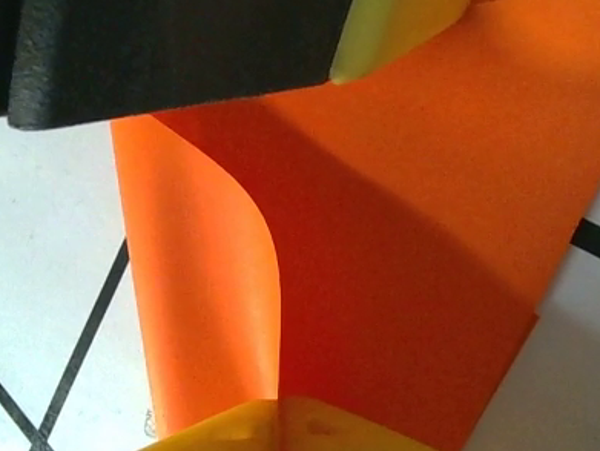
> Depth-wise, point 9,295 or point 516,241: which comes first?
point 516,241
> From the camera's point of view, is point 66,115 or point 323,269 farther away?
point 323,269
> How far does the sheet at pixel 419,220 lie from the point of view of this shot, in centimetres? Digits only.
9.6
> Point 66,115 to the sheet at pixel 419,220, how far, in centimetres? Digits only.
5.6
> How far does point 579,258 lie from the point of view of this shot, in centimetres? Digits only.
8.8
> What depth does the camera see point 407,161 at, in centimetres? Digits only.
9.7
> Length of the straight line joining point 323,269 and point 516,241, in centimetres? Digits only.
3.0
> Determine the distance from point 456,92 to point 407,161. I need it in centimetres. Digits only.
1.3
